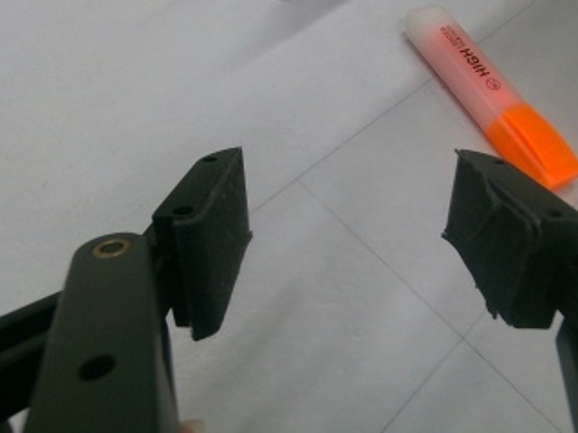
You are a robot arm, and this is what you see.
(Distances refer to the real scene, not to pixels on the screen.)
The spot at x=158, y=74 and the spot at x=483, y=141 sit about sixteen centimetres from each other.
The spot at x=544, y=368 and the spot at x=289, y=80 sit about seventeen centimetres from each other.
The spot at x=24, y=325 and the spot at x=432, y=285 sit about thirteen centimetres from each other.
